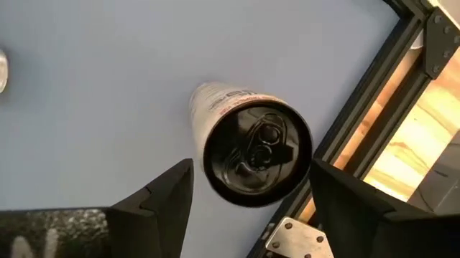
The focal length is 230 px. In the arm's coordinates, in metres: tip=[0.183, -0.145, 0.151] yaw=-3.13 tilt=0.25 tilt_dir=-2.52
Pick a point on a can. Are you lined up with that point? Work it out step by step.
Can: pixel (253, 135)
Going straight down, the gripper lands at: (217, 121)
Offset right in the image ≈ -0.002 m
Offset up in the image ≈ 0.016 m (measured parallel to the ground, though from here the point appears below the landing spot)
Image right, in the arm's axes = (cos(yaw), sin(yaw)) = (cos(-3.13), sin(-3.13)) = (-1.000, -0.012)
Image up, in the arm's axes = (-sin(yaw), cos(yaw)) = (0.012, -1.000)
Move = offset right × image right + offset up × image up = -0.002 × (-1.000, -0.012) + 0.016 × (0.012, -1.000) = (0.002, -0.016) m
Target = tip + move = (0.183, -0.145) + (0.002, -0.016) = (0.185, -0.161) m
Distance to move = √(0.002² + (-0.016)²) = 0.016 m
Lined up (within 0.02 m)? 0.016 < 0.02, so yes
